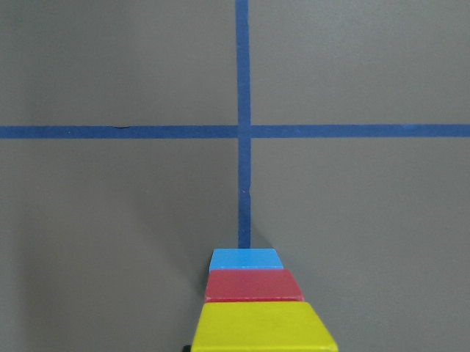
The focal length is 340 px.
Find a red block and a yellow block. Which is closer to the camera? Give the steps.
Red block: pixel (230, 285), depth: about 18.8 cm
Yellow block: pixel (233, 326), depth: about 14.2 cm
Depths: 14.2 < 18.8
Closer to the camera: yellow block
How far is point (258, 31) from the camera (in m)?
0.261
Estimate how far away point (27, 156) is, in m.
0.266
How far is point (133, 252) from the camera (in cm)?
26.9
